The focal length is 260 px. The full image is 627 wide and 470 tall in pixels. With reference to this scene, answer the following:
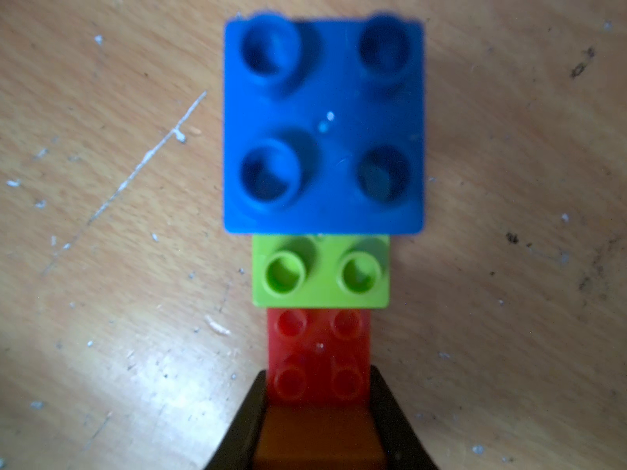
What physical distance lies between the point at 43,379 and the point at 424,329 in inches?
5.66

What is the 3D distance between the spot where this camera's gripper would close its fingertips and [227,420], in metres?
0.035

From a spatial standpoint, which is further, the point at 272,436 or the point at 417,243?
the point at 417,243

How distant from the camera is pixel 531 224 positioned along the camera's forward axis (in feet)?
0.343

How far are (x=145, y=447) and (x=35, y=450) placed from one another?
0.040 meters

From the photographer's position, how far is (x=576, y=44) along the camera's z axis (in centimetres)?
10.5

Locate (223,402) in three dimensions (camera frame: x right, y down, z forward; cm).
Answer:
(-3.4, 5.8, 9.9)

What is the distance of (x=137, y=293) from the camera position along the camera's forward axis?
0.097 metres

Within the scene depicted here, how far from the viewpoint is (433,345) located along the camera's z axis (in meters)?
0.103

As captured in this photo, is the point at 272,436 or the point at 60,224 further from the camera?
the point at 60,224

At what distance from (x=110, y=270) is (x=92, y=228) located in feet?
0.053

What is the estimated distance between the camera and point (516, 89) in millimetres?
104

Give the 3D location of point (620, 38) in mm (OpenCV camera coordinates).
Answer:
(122, -73, 106)

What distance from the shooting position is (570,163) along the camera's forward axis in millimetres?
105

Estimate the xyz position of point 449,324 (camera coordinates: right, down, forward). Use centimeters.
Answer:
(5.2, 3.2, 10.3)

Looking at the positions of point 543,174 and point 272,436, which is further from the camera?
point 543,174

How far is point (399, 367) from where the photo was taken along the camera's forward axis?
0.102 metres

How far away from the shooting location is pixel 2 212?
0.094 m

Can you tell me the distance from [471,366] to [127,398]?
13.1 cm

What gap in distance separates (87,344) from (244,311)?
0.194 feet

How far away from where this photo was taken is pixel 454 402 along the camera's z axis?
10.3 centimetres

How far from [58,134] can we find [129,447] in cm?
11.2

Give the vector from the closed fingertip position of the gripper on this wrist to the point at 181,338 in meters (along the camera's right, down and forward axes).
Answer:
(-0.048, -0.014, 0.002)

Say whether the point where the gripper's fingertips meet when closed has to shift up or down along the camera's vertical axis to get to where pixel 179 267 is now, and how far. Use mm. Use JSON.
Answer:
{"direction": "up", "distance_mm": 39}

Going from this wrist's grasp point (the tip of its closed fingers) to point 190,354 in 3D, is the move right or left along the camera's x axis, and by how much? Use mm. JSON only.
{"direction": "left", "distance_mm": 45}
